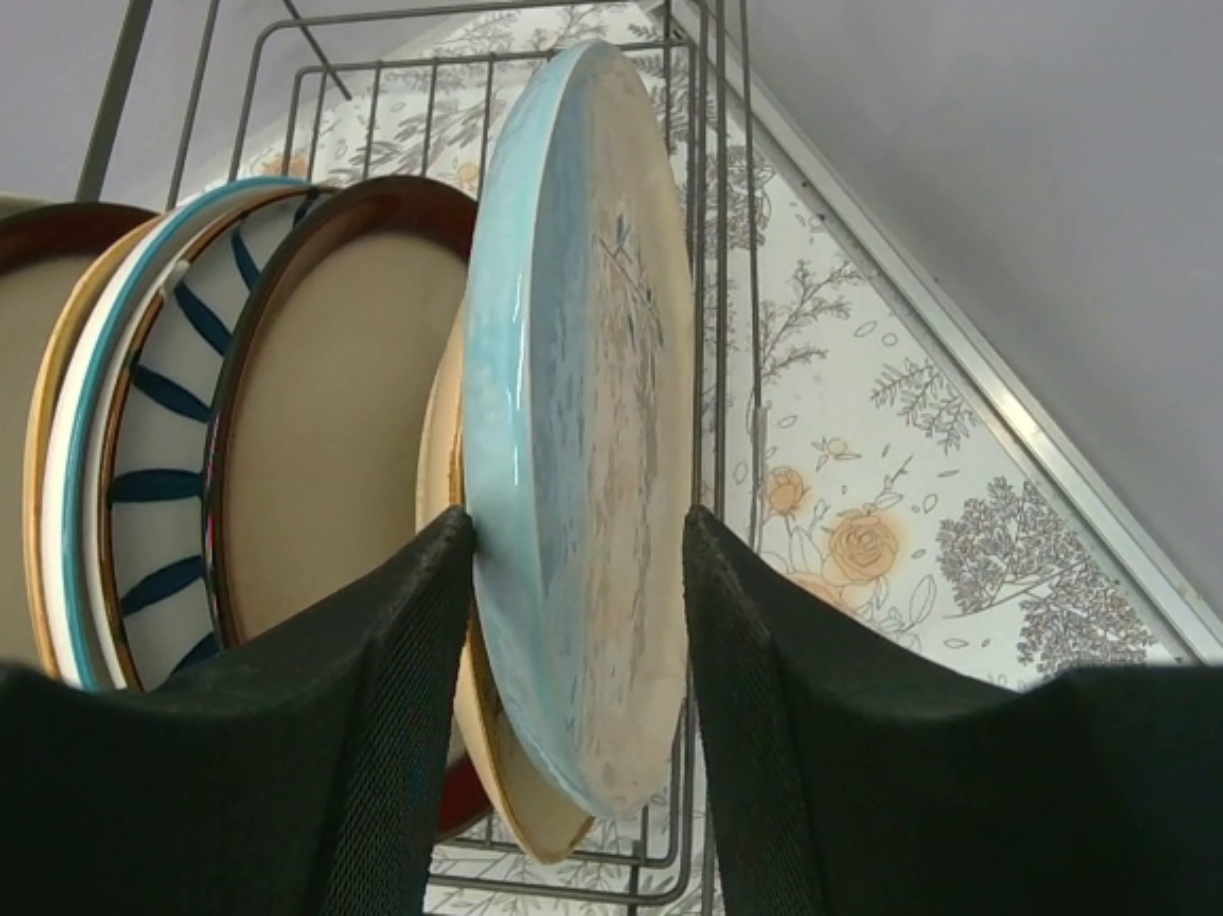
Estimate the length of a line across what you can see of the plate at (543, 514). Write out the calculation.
Actual size ≈ 14.6 cm
Edges: (570, 795), (586, 43)
Apparent size = sqrt((586 - 570)^2 + (795 - 43)^2) = 752 px
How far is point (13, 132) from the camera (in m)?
0.40
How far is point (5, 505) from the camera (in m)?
0.24
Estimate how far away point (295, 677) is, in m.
0.07
